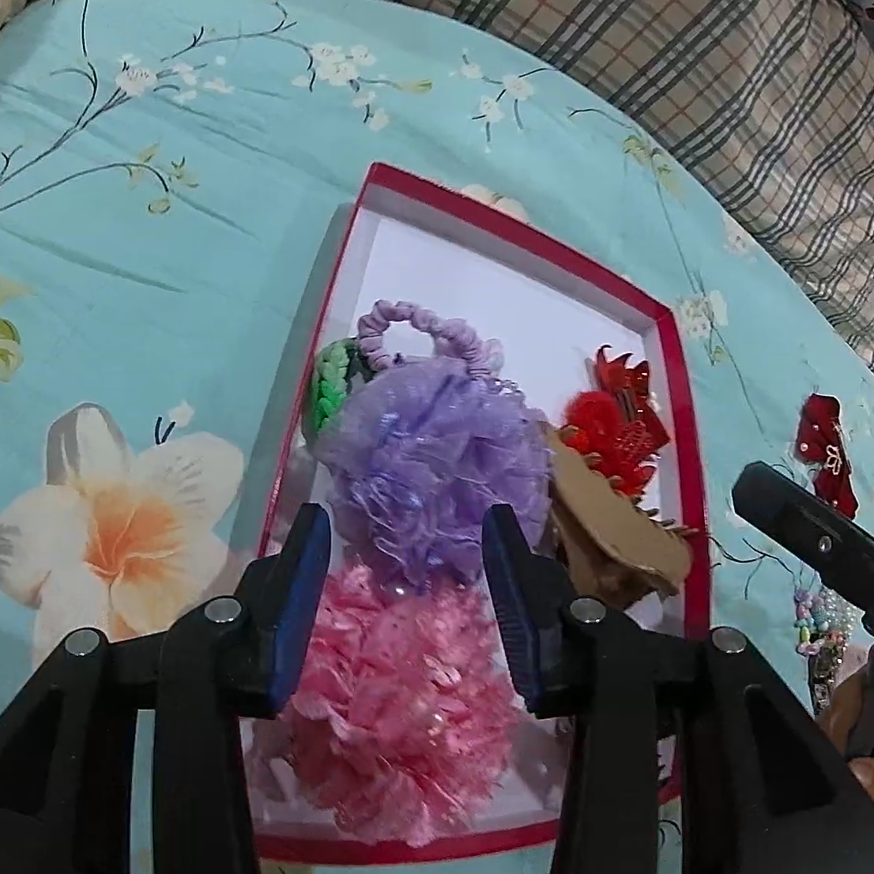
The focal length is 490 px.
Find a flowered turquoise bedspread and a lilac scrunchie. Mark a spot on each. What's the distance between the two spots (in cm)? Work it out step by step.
Flowered turquoise bedspread: pixel (44, 314), depth ≈ 15.6 cm
Lilac scrunchie: pixel (431, 442), depth ≈ 13.6 cm
Offset across the image ≈ 15.9 cm
Depth offset = 15.6 - 13.6 = 2.0 cm
Distance = sqrt(offset across the image^2 + depth offset^2) = sqrt(15.9^2 + 2.0^2) = 16.0 cm
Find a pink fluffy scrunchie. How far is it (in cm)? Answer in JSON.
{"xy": [400, 717], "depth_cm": 11.2}
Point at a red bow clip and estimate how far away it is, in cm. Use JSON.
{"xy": [822, 446], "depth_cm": 33.0}
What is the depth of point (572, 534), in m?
0.17
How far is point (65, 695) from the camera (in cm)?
5.3
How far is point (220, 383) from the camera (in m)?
0.18
